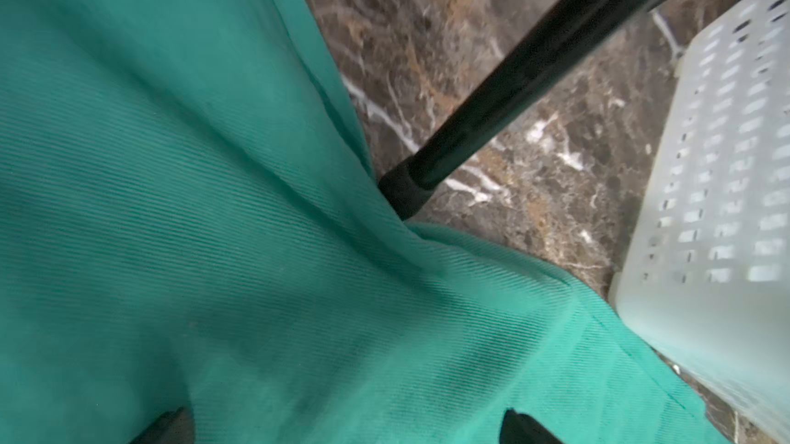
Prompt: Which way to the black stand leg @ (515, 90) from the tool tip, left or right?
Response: right

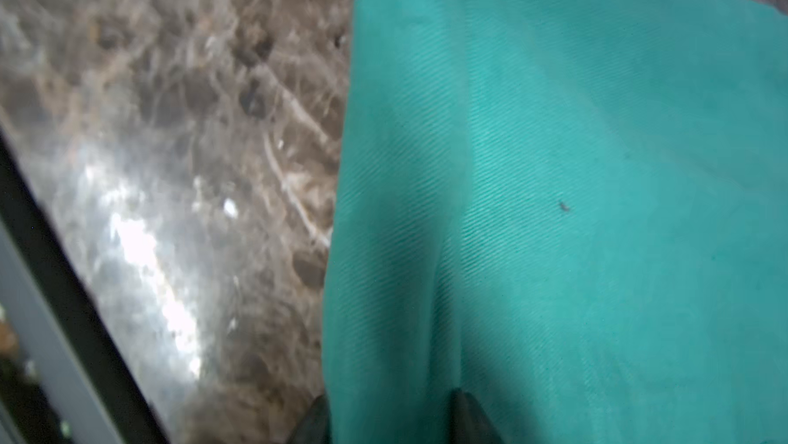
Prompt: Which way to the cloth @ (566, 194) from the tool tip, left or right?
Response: right

